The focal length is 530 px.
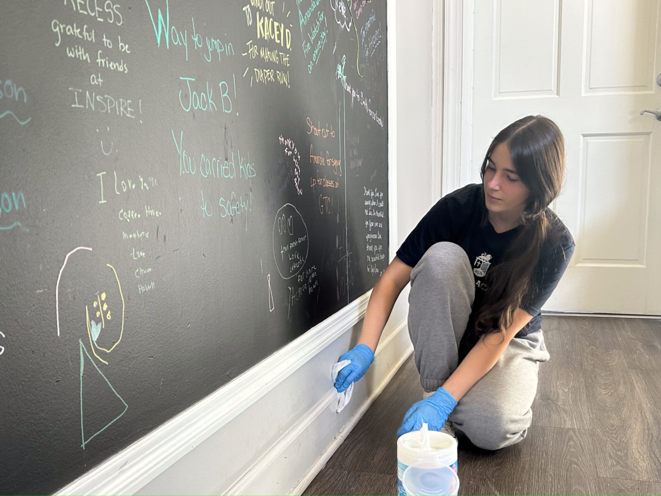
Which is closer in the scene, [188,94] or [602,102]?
[188,94]

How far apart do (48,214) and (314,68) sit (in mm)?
817

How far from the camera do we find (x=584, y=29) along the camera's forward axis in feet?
8.50

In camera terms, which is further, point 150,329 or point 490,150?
point 490,150

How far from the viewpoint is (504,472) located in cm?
122

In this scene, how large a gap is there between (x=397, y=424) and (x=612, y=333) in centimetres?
141

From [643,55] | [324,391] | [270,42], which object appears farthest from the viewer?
[643,55]

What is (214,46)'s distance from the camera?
2.90 ft

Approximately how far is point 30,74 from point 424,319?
3.52 ft

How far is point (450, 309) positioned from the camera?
1379mm

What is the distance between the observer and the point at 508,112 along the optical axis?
274cm

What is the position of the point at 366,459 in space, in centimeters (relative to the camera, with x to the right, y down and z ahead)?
(9, 52, 131)

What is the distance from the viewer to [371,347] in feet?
4.70

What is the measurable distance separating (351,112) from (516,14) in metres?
1.66

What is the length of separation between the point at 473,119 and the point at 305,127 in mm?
1819

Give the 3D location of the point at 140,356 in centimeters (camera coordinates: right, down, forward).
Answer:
(-27, 15, 74)

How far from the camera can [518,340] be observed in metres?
1.48

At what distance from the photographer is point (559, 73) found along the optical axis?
2.65 metres

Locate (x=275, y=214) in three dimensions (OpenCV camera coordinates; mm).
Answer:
(-113, -69, 1084)

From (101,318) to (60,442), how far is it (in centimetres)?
15

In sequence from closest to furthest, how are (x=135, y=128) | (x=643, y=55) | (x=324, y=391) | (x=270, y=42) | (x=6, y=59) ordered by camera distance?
(x=6, y=59), (x=135, y=128), (x=270, y=42), (x=324, y=391), (x=643, y=55)

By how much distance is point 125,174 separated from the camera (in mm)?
706

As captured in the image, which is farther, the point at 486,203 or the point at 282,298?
the point at 486,203
